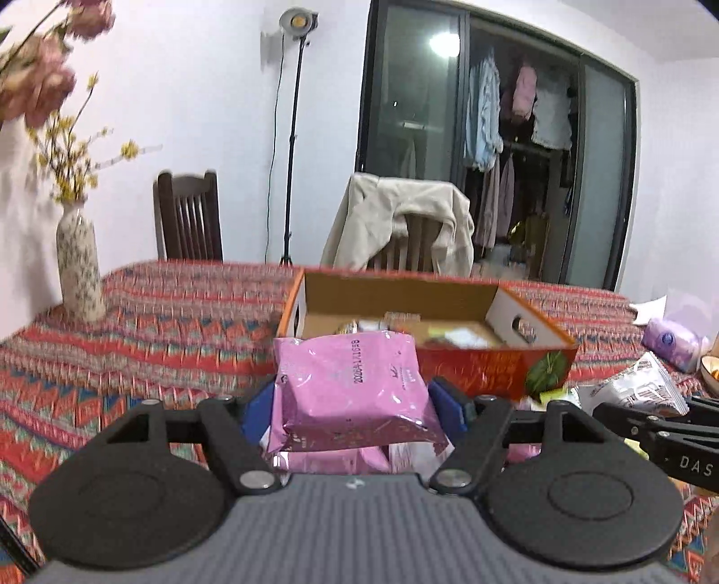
(1) What's the camera's distance to the point at (504, 113)?
Solution: Approx. 248 centimetres
(2) Where along the depth axis is the open orange cardboard box @ (477, 364), counting from the camera?
Solution: Approx. 32 centimetres
(3) Distance, the pink snack packet @ (350, 386) to the open orange cardboard box @ (477, 364)?
Solution: Approx. 23 centimetres
(4) In terms of distance to the camera, which is greater: the red patterned cloth @ (179, 323) or the pink snack packet @ (350, 386)?
Solution: The red patterned cloth
(5) Find out if the point at (553, 107) is farther than 400 centimetres from the camera
Return a boolean.
Solution: False
(6) If I'm looking through this camera, how far away is the point at (392, 63)?
Solution: Approx. 181 centimetres
